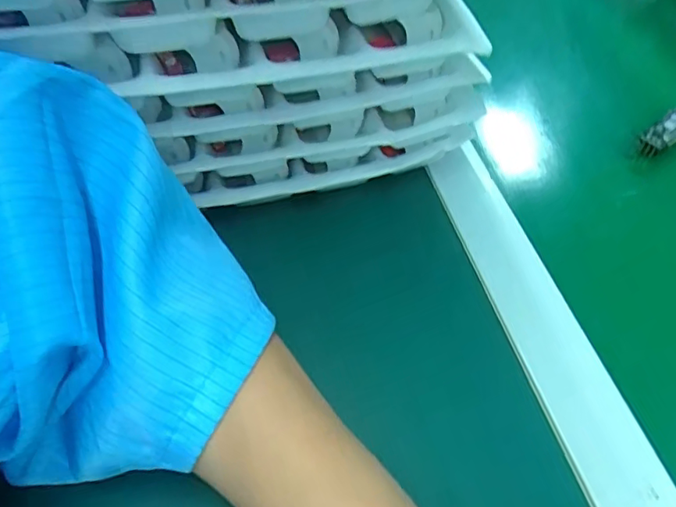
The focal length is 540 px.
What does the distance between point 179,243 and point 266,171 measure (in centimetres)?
10.6

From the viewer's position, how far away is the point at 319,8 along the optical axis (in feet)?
0.76

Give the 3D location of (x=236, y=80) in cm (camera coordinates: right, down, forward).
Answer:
(-4.4, -7.5, 23.7)

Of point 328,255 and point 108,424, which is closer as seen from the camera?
point 108,424

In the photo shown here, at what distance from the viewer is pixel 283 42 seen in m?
0.25

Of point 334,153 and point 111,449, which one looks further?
point 334,153

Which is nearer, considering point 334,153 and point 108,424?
point 108,424

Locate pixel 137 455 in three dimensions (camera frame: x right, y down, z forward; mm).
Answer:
(-73, 74, 200)

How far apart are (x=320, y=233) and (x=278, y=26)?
146 millimetres

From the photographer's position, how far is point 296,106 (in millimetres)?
278

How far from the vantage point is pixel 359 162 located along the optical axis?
1.083 ft

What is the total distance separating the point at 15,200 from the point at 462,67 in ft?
0.71

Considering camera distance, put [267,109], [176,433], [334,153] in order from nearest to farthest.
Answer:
[176,433], [267,109], [334,153]

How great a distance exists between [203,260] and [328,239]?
142 millimetres

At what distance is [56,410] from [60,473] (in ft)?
0.16

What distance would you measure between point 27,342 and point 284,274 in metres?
0.21

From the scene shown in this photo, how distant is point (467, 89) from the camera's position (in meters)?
0.30

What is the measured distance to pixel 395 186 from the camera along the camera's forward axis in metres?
0.34

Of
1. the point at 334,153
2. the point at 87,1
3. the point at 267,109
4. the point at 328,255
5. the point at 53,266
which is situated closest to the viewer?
the point at 53,266

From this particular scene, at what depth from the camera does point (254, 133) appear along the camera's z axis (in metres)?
0.30

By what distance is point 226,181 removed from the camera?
31.0 cm

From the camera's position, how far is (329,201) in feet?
1.11

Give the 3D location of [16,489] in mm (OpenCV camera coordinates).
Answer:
(-131, 96, 224)
